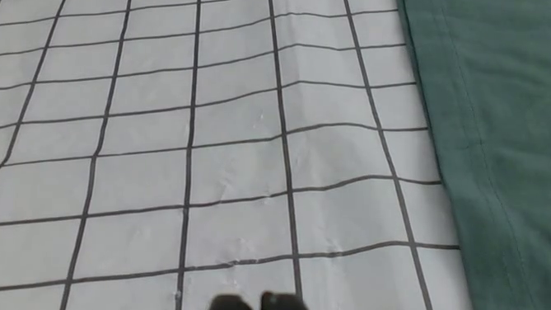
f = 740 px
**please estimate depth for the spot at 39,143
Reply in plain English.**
Looks like 0.378 m.

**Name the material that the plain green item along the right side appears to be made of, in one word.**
Fabric

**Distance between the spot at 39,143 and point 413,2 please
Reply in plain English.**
Looks like 0.235 m.

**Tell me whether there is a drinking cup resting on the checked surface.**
No, there is no cup on the checked surface.

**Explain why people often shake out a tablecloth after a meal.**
Shaking it out gets rid of crumbs before it is washed or used again.

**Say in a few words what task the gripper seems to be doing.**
Possibly handling or spreading cloth

